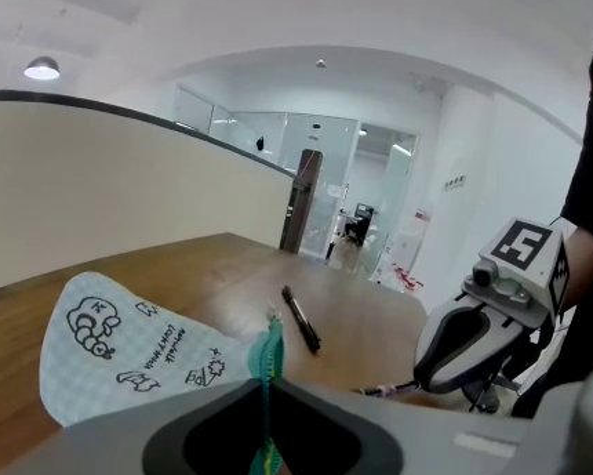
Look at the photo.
Between the spot at 188,240 and the spot at 120,187, what's the distance, in millimetres? Roughly is fine. Tell me briefly. Straight line: 217 millimeters.
The spot at 403,149 from the spot at 309,207, distance, in millimetres? Roughly is fine. Answer in a sentence. My estimate is 2771 millimeters.
how far is the spot at 432,361 from the spot at 244,104 in real life
Answer in millimetres. Roughly is fine. Answer in a sentence. That's roughly 4793 millimeters.
Estimate depth: the spot at 244,104. Answer in millimetres. Roughly is fine. Tell me briefly. Around 3879 millimeters.
Estimate the distance from the camera to the spot at 120,187. Answer in millimetres. Roughly is fine. Answer in a sentence. It's about 299 millimeters away.
